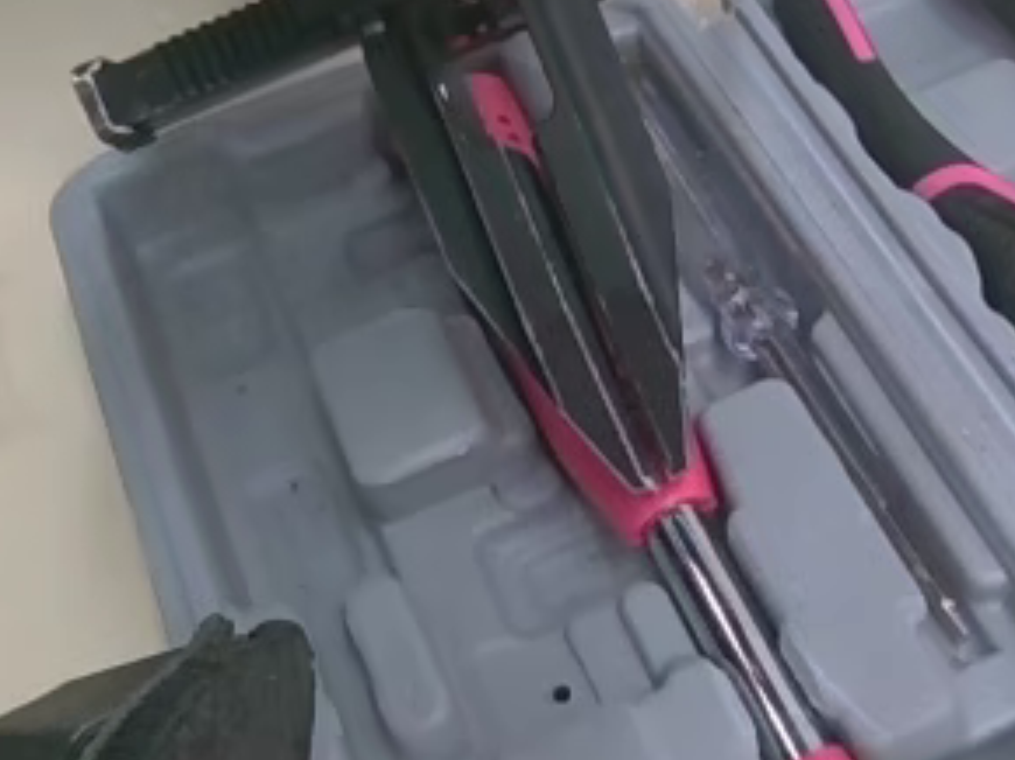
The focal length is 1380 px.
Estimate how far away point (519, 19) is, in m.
0.19
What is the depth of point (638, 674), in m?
0.20
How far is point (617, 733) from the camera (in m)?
0.18
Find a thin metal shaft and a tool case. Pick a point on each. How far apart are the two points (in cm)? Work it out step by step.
Thin metal shaft: pixel (722, 618), depth ≈ 19.4 cm
Tool case: pixel (537, 758), depth ≈ 18.3 cm
Gap across the image ≈ 3.0 cm
Depth gap = 19.4 - 18.3 = 1.1 cm
Distance = √(gap across the image² + depth gap²) = √(3.0² + 1.1²) = 3.2 cm
